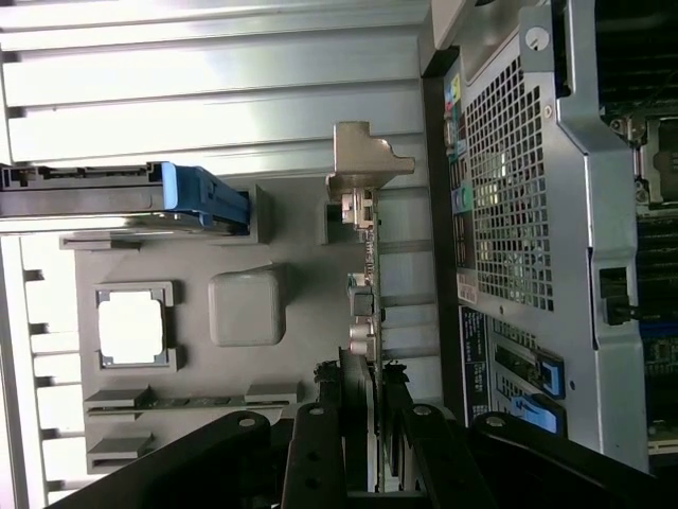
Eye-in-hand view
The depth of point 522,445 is 90 millimeters.
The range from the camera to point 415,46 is 303 millimeters.
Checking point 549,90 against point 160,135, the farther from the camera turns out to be point 160,135.
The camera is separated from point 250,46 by 304 millimeters.
